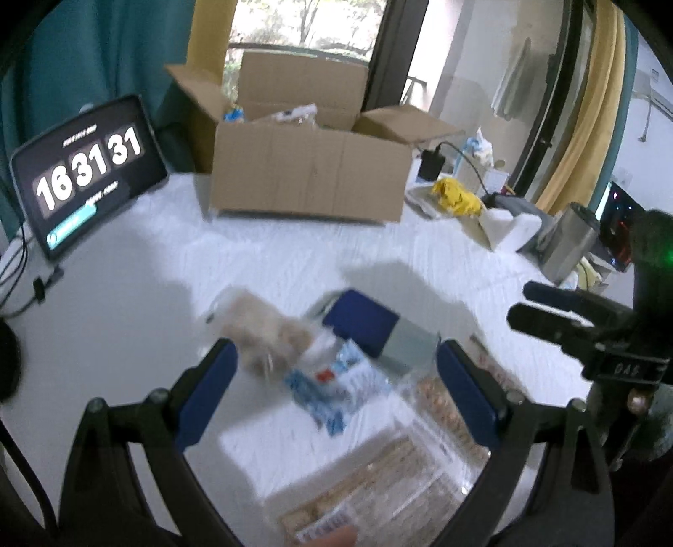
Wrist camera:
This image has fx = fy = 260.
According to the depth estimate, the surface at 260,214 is 33.9 cm from the camera.
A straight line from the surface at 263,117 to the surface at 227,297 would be 39.1 cm long.
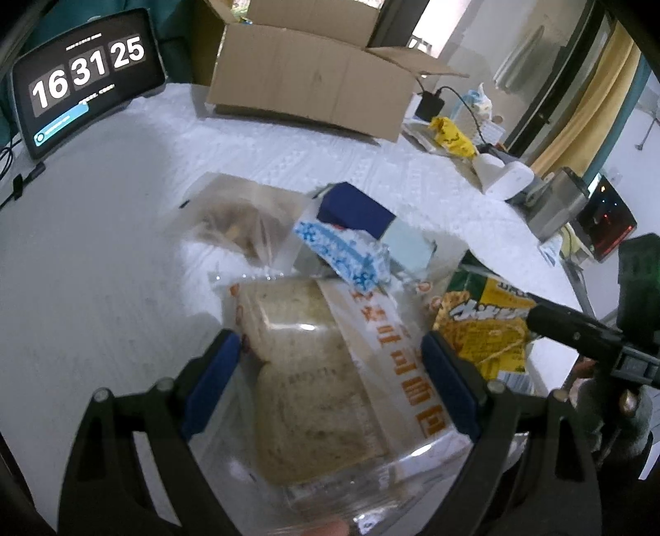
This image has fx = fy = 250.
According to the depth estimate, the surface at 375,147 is 33.6 cm from the camera.
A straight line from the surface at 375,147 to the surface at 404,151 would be 6.3 cm long.
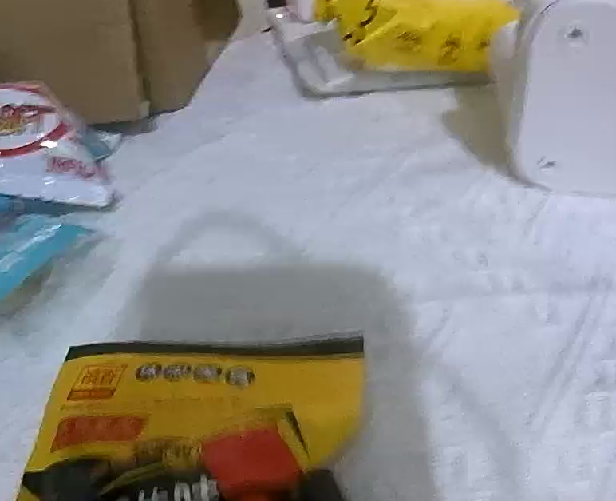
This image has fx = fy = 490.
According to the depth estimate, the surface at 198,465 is 10.2 cm from the camera.
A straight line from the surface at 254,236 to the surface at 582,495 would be 15.0 cm long.
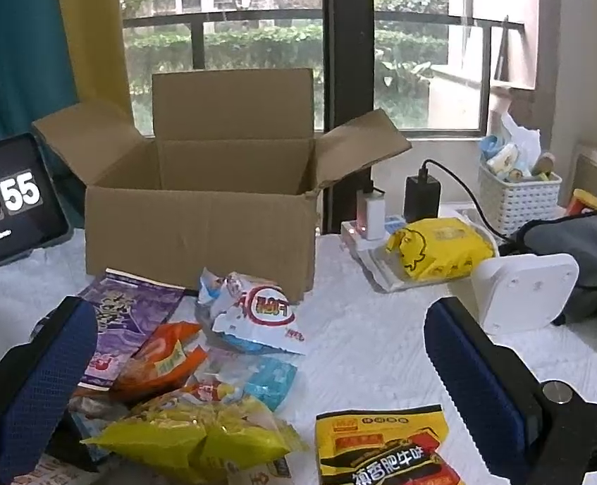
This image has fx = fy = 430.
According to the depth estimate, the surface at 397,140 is 48.3 cm from the camera.
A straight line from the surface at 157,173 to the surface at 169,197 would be 25.2 cm long.
